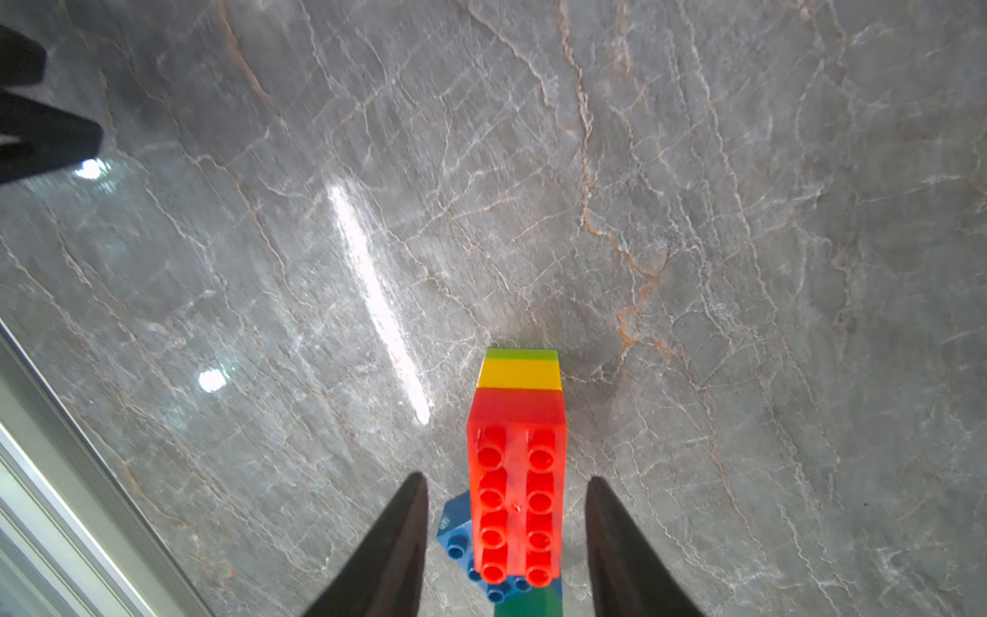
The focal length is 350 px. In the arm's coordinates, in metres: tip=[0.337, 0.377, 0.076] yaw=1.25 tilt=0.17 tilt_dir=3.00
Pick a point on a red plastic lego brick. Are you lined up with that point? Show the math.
Red plastic lego brick: at (515, 427)
Going straight down, the gripper lands at: (506, 454)
Offset right in the image ≈ 0.003 m
Offset up in the image ≈ 0.008 m
Image right, in the arm's axes = (cos(yaw), sin(yaw)) = (cos(1.25), sin(1.25)) = (0.315, 0.949)
Image up, in the arm's axes = (-sin(yaw), cos(yaw)) = (-0.949, 0.315)
Move = offset right × image right + offset up × image up = 0.003 × (0.315, 0.949) + 0.008 × (-0.949, 0.315) = (-0.007, 0.005) m
Goal = tip + move = (0.337, 0.377) + (-0.007, 0.005) = (0.330, 0.382) m
Length of the move = √((-0.007)² + 0.005²) = 0.009 m
Lined up (within 0.02 m)? 0.009 < 0.02, so yes
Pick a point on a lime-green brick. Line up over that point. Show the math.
Lime-green brick: at (505, 354)
Going straight down, the gripper lands at: (506, 454)
Offset right in the image ≈ -0.002 m
Offset up in the image ≈ 0.012 m
Image right, in the arm's axes = (cos(yaw), sin(yaw)) = (cos(1.25), sin(1.25)) = (0.315, 0.949)
Image up, in the arm's axes = (-sin(yaw), cos(yaw)) = (-0.949, 0.315)
Move = offset right × image right + offset up × image up = -0.002 × (0.315, 0.949) + 0.012 × (-0.949, 0.315) = (-0.012, 0.002) m
Goal = tip + move = (0.337, 0.377) + (-0.012, 0.002) = (0.325, 0.379) m
Length of the move = √((-0.012)² + 0.002²) = 0.012 m
Lined up before moving (within 0.02 m)? 0.012 < 0.02, so yes
